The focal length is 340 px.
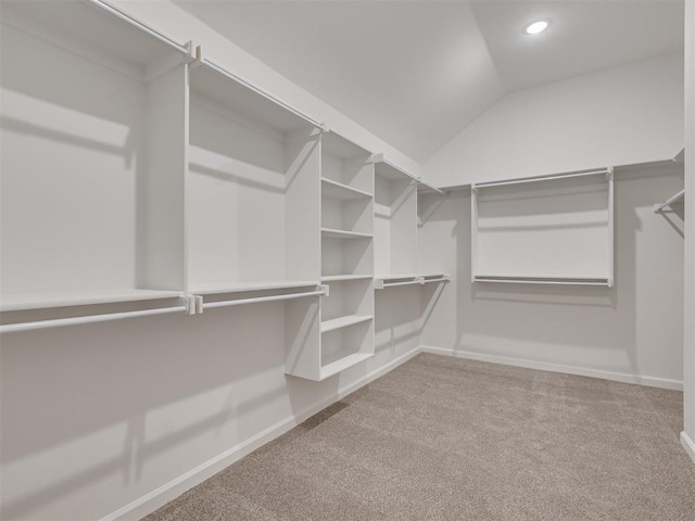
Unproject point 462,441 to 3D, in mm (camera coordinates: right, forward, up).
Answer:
(721, 2154, -1137)

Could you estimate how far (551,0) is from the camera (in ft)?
7.93

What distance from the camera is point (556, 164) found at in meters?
3.46

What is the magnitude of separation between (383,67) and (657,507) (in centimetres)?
300

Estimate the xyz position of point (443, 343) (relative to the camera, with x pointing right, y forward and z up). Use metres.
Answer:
(1.15, 4.10, -0.99)

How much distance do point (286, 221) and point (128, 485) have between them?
1.52 m

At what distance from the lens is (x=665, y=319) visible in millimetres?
3074

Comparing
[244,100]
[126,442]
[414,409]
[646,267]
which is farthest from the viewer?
[646,267]

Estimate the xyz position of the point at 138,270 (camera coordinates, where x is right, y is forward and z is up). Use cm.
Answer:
(-92, 150, -5)

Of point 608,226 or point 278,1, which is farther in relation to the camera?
point 608,226

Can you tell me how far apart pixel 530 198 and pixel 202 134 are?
3272mm

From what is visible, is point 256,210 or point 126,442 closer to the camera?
point 126,442

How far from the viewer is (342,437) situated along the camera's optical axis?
7.14 ft

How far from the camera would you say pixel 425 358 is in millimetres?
3943

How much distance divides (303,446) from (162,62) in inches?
83.6

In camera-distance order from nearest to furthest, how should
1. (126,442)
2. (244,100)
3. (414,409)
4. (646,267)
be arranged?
(126,442) < (244,100) < (414,409) < (646,267)

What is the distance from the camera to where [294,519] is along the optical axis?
1.51 m

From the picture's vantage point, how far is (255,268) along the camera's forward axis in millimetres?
2043

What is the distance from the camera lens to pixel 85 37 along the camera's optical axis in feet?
4.25

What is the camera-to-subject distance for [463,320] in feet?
13.1

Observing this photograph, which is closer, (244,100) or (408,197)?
(244,100)

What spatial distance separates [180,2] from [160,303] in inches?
55.6

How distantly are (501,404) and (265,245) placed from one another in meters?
2.19
